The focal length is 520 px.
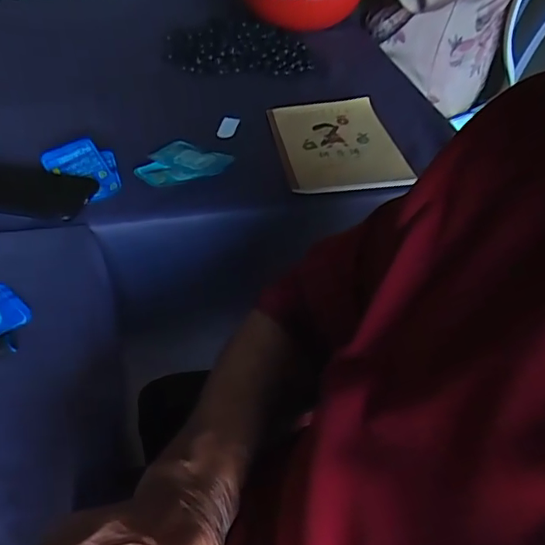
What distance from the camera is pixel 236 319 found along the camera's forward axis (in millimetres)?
683

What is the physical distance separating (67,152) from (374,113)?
1.322ft

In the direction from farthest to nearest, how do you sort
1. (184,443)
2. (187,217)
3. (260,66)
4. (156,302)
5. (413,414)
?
(260,66) > (156,302) > (187,217) > (184,443) > (413,414)

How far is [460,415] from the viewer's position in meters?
0.194

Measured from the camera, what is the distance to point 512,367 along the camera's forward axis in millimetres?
183

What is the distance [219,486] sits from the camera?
0.888 feet

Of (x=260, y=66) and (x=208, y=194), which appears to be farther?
(x=260, y=66)

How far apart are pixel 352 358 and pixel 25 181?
497 millimetres

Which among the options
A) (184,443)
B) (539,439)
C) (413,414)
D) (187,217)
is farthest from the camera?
(187,217)

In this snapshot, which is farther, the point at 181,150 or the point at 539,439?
the point at 181,150

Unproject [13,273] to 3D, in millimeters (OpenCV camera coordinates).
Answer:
(-241, 1, 482)

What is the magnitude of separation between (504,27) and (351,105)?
15.27 inches

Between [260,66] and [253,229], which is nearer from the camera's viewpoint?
[253,229]

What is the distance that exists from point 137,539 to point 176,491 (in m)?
0.059

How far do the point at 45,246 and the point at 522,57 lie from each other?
950 mm

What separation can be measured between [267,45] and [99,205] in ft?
1.530

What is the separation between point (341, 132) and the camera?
0.700m

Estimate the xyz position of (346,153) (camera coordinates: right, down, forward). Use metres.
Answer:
(0.092, -0.147, 0.661)

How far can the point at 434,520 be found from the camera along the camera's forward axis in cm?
18.3

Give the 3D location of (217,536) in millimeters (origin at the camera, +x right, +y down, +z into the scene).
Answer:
(-27, 127, 248)

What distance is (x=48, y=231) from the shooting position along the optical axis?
0.536 meters

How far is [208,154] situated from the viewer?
2.122 ft

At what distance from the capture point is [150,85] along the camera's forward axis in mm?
873
